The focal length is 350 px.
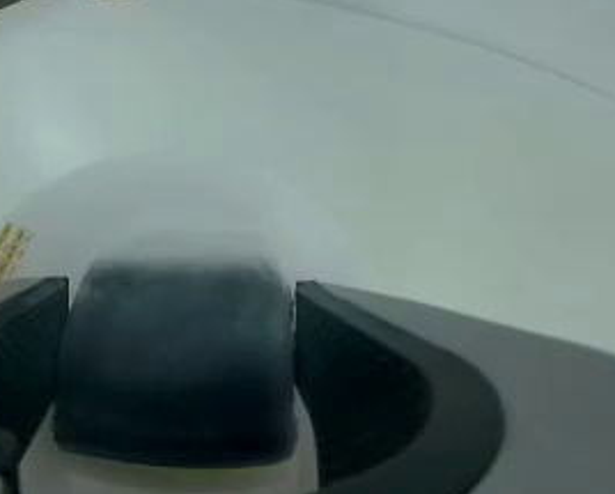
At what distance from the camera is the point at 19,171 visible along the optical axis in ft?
0.506

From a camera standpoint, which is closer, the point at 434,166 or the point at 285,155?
the point at 285,155

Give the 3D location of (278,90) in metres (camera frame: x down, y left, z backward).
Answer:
(-0.118, 0.017, -0.252)

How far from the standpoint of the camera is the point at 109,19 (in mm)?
268

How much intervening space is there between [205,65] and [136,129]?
0.099 metres

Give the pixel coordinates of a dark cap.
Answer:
[182,361]

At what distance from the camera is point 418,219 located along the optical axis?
212 millimetres

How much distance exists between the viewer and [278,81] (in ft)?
0.848

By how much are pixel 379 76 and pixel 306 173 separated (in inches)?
5.86

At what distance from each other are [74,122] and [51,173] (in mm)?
48

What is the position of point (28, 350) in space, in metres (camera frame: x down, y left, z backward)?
(0.029, 0.059, -0.066)

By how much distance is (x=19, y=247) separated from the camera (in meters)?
0.135

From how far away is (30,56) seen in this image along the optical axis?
0.207m

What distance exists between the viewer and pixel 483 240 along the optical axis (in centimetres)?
21.6

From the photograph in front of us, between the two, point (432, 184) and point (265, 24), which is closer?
point (432, 184)

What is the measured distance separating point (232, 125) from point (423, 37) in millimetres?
289

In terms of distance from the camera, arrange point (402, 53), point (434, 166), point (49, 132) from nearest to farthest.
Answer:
point (49, 132), point (434, 166), point (402, 53)

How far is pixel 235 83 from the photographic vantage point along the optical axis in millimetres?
245
